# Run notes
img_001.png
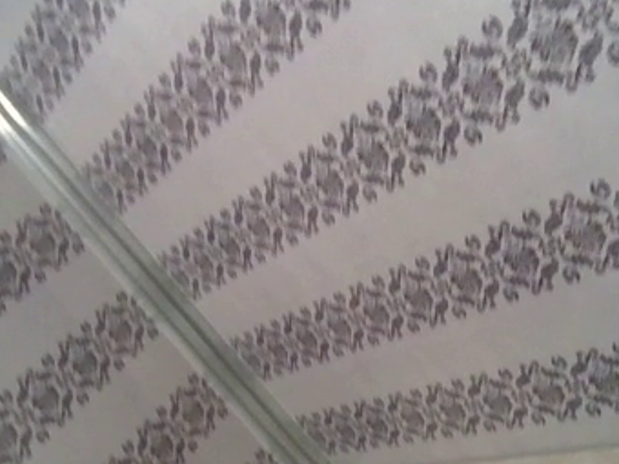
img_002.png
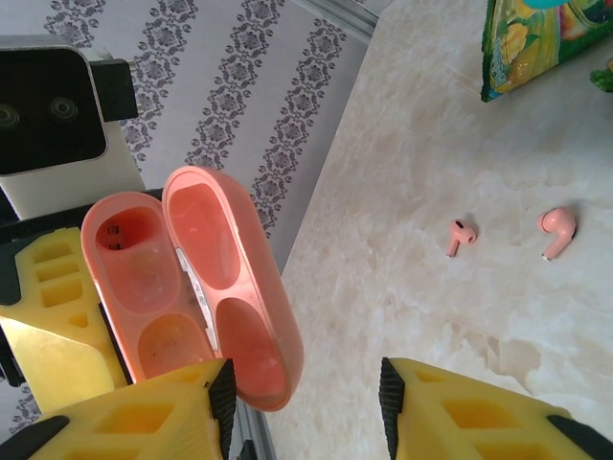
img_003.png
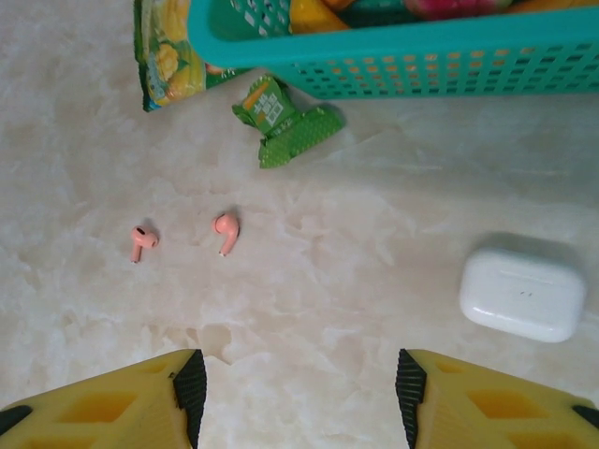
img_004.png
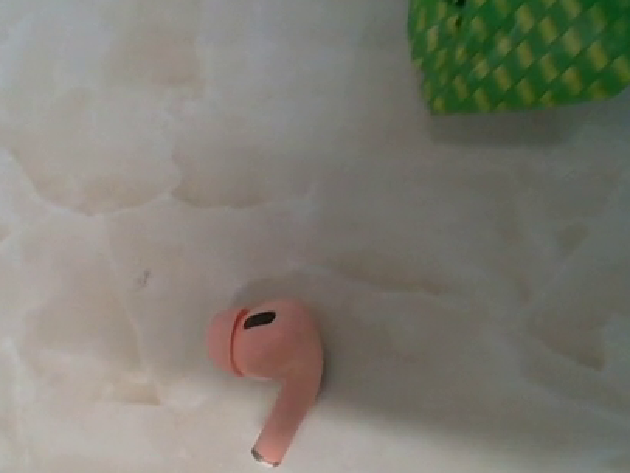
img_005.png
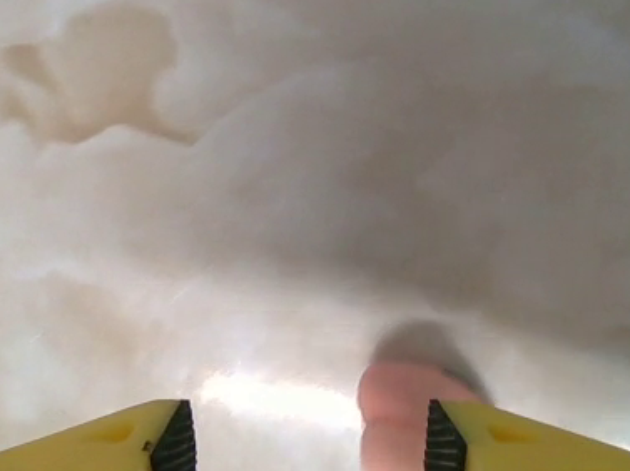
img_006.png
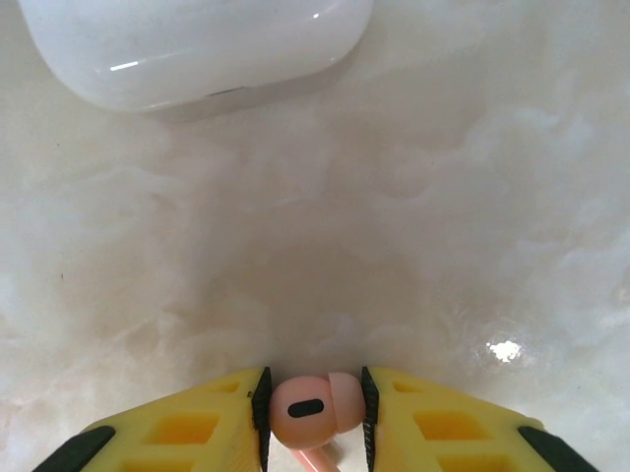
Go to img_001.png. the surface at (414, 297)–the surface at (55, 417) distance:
41.9 centimeters
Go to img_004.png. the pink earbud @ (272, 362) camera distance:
11.0 centimeters
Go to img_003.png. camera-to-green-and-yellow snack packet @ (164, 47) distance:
31.5 centimeters
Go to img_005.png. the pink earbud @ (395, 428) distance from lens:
11.2 centimeters
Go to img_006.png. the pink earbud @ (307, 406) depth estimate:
8.4 centimeters
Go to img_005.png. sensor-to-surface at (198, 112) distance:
12.1 centimeters
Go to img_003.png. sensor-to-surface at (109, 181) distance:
34.2 centimeters
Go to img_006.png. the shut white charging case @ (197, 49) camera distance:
6.2 centimeters
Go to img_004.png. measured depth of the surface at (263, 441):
11.6 centimeters
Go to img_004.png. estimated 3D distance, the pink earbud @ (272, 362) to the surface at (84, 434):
5.3 centimeters
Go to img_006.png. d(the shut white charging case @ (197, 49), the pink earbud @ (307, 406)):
7.2 centimeters
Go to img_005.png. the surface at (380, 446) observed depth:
11.6 centimeters
